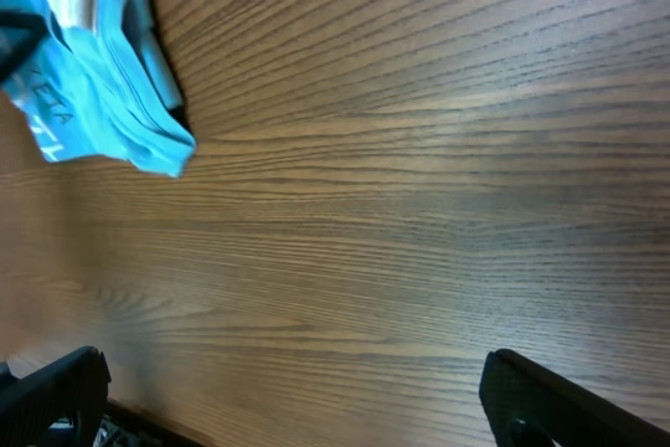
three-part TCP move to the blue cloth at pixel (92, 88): 0.181 m to the left, 0.031 m up, 0.299 m forward
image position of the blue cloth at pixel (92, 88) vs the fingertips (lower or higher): higher
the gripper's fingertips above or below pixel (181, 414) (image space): above
